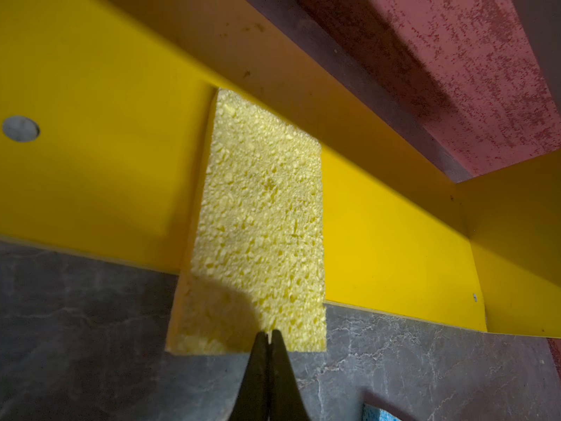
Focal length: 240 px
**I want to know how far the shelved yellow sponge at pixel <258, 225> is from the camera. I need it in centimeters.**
11.7 cm

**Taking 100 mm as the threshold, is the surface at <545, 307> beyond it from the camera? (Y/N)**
Y

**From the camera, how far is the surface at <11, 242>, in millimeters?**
81 mm

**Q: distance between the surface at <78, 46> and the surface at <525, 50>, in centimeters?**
48.5 cm

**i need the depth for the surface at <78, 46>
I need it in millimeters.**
101 mm

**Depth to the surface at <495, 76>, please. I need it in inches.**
14.1 in

